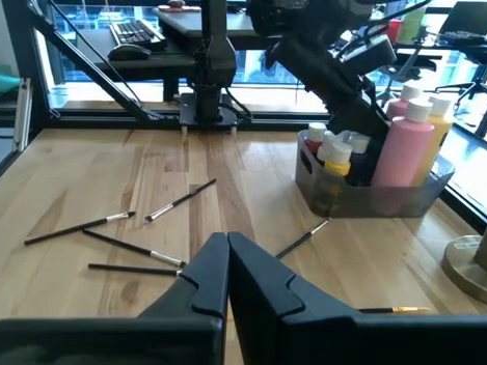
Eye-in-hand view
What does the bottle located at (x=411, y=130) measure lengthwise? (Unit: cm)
11.8 cm.
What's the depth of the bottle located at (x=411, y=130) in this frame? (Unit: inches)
16.8 in.
